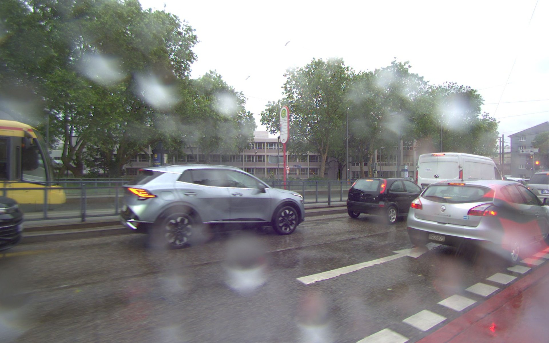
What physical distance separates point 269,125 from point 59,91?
98.0 feet

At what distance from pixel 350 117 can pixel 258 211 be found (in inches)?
2105

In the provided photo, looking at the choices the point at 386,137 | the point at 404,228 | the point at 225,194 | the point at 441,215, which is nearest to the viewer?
the point at 441,215

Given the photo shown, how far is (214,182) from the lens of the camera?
6062 millimetres

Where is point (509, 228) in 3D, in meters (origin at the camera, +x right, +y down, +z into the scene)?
(3.81, 0.87, 4.61)

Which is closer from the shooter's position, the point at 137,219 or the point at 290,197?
the point at 137,219

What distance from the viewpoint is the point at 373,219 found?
9.10 m

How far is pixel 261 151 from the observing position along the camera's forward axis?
70319 mm

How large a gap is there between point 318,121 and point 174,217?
39.2 metres

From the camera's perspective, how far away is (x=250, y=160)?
230 feet

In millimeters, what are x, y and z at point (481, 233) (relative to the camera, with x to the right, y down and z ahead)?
(3421, 955, 4709)

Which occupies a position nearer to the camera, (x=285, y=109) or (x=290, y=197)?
(x=290, y=197)

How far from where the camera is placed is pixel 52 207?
6635 millimetres

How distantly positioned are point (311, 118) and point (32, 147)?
36.3m

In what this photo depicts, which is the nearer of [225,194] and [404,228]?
[404,228]

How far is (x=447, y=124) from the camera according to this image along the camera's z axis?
189 feet

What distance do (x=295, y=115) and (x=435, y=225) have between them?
4104cm

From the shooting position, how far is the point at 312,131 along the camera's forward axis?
43.1 metres

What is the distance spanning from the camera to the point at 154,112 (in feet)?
91.0

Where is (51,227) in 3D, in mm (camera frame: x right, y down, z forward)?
(-5180, 1203, 6492)

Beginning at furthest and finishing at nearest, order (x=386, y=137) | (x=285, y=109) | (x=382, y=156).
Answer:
(x=382, y=156), (x=386, y=137), (x=285, y=109)

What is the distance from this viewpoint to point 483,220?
4.74 meters

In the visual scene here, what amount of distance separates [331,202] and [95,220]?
27.4ft
